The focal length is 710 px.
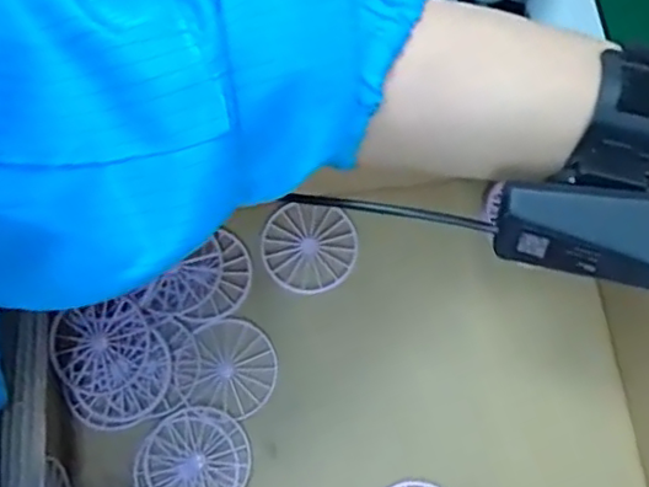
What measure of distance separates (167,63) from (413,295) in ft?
0.658

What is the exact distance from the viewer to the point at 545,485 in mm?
352

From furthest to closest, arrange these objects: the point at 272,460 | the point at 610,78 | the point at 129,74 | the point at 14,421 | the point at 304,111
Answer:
the point at 272,460, the point at 14,421, the point at 610,78, the point at 304,111, the point at 129,74

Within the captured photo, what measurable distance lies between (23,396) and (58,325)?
0.196 feet

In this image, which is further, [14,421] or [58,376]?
[58,376]

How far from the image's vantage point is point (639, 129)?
26.1 cm

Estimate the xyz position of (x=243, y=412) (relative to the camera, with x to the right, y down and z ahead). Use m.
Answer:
(-0.040, 0.084, 0.352)

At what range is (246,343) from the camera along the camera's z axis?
14.24 inches

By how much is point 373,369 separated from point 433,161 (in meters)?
0.126

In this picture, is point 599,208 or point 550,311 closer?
point 599,208

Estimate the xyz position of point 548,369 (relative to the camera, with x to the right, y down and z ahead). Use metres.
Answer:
(0.115, 0.064, 0.362)

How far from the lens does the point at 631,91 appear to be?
25.9cm

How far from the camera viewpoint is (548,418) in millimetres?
359

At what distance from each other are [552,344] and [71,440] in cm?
24.8

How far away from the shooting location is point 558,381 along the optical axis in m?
0.362

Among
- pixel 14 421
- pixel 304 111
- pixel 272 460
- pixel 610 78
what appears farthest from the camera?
pixel 272 460

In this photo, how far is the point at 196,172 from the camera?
0.708 feet

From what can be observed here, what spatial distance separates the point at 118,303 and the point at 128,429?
0.062m

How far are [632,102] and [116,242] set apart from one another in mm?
187

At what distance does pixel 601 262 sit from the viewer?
260mm

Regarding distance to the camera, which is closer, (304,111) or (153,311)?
(304,111)

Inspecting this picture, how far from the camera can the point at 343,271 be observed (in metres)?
0.372

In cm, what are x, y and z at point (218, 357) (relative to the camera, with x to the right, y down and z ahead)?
(-5.4, 5.7, 35.8)
